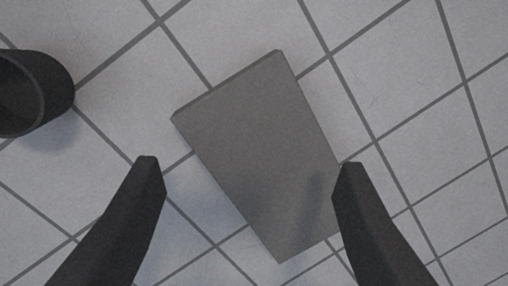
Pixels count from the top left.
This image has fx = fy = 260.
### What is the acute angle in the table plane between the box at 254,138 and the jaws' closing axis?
58°.

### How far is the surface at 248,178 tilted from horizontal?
0°.

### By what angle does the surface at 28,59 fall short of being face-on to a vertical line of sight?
87°.

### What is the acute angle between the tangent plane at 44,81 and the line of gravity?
3°.

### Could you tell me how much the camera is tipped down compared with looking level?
68°.

